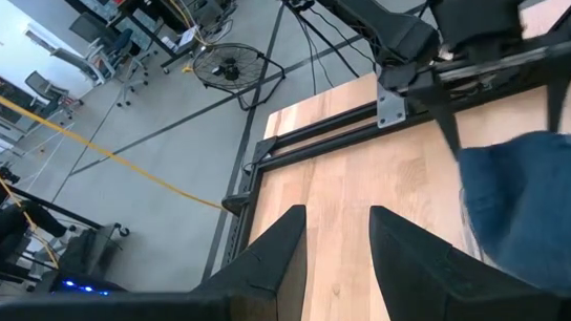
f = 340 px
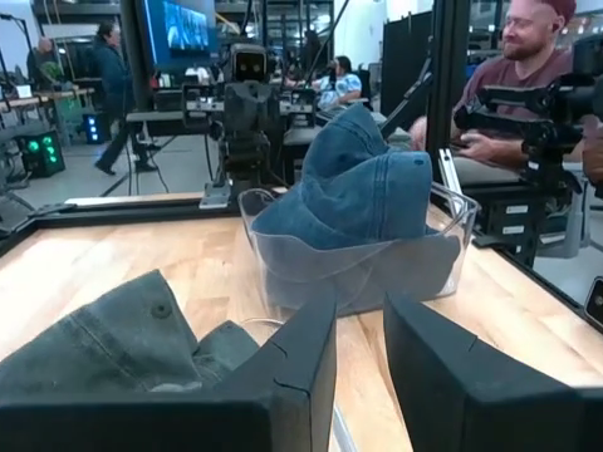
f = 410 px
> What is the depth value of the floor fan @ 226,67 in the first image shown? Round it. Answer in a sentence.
From where the picture was taken, the floor fan @ 226,67 in the first image shown is about 2.6 m away.
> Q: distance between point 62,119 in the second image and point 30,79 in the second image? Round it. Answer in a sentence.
Point 30,79 in the second image lies at a distance from point 62,119 in the second image of about 0.5 m.
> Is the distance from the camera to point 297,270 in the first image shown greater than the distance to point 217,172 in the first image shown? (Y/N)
N
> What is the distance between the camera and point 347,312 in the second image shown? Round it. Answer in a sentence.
In camera coordinates, point 347,312 in the second image shown has a depth of 0.4 m.
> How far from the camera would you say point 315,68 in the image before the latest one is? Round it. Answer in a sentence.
The distance between the camera and point 315,68 in the image before the latest one comes out to 2.5 m.
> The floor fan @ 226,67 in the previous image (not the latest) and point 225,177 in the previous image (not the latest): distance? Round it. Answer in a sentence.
Measured in 3D, the distance from the floor fan @ 226,67 in the previous image (not the latest) to point 225,177 in the previous image (not the latest) is 0.9 m.
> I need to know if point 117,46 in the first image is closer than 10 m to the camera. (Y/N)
Y
